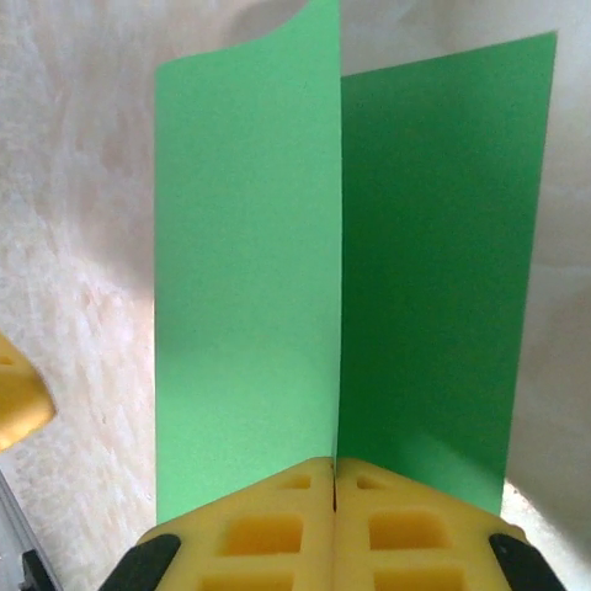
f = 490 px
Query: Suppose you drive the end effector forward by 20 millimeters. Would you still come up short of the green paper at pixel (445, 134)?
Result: Yes.
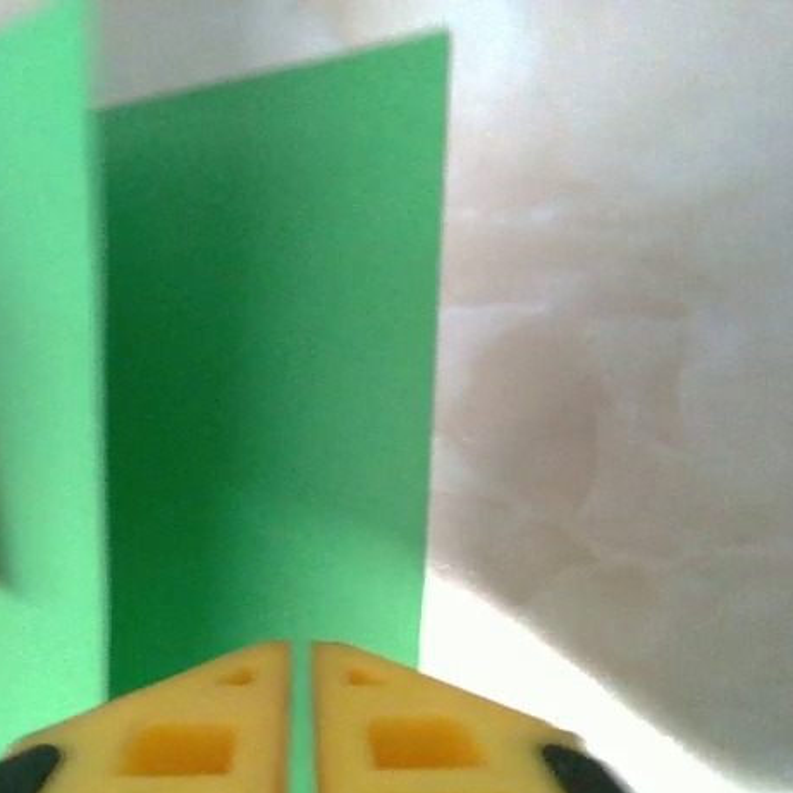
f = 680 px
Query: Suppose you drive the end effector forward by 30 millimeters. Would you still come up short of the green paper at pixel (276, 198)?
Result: Yes.
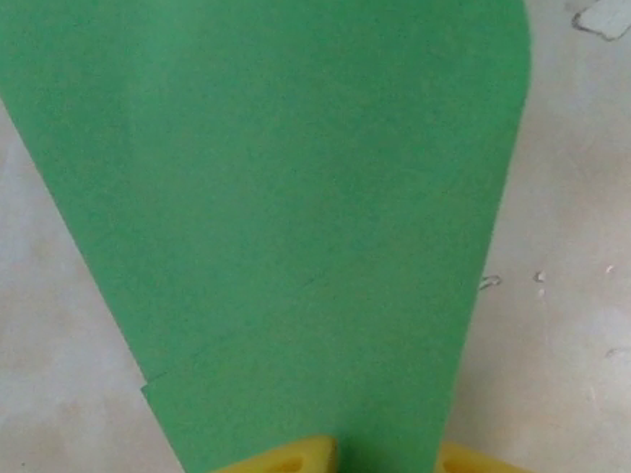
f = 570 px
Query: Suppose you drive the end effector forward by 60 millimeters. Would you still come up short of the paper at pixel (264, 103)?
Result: No.
